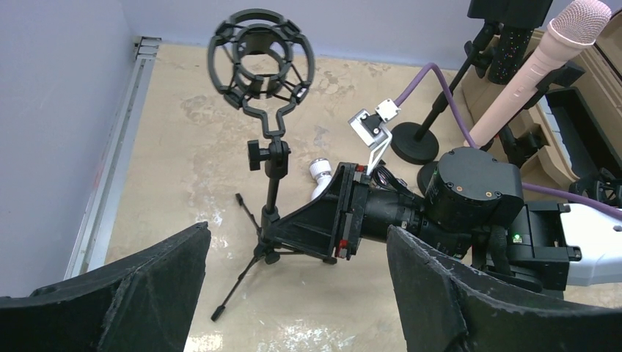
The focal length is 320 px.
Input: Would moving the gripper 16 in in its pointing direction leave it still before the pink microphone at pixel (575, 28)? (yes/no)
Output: No.
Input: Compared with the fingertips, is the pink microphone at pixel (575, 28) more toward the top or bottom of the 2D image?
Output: Top.
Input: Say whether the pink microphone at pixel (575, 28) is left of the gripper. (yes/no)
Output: No.
